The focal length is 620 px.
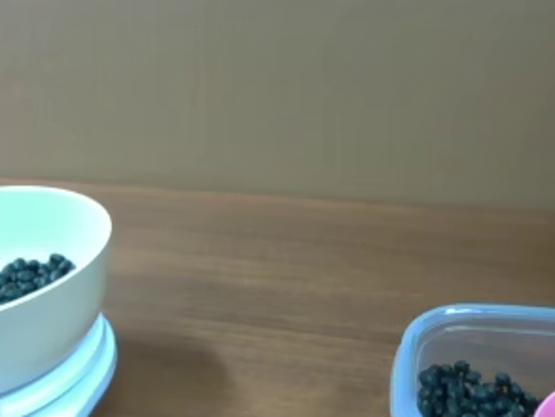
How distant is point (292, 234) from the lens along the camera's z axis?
0.568 metres

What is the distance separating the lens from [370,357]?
0.405 m

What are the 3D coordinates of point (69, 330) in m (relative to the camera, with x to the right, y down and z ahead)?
(-0.111, 0.065, 0.332)

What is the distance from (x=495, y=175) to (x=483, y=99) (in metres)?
0.078

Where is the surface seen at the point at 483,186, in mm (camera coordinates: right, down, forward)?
(206, -22, 604)

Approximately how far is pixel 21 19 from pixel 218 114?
229 mm

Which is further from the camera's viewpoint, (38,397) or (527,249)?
(527,249)

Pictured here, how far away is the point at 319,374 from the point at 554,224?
0.308 m

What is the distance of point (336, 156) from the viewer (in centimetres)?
62.6

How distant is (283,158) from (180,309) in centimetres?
23.3

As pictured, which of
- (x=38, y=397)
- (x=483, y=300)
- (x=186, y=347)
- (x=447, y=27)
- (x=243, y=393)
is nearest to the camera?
(x=38, y=397)

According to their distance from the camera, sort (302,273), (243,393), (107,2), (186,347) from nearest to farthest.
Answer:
(243,393)
(186,347)
(302,273)
(107,2)

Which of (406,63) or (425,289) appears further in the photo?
(406,63)

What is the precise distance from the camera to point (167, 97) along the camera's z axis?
643 mm

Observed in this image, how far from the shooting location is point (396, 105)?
1.939ft

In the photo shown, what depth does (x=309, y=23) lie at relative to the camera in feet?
1.898

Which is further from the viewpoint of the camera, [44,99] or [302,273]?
[44,99]

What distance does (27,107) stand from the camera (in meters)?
0.686

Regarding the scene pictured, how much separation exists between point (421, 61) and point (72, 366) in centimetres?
40.2

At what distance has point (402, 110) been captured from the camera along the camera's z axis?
592mm

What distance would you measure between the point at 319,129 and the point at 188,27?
0.537 ft

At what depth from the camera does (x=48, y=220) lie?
0.419m

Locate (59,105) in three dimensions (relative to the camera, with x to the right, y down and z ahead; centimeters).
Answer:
(-23.7, -11.3, 67.6)
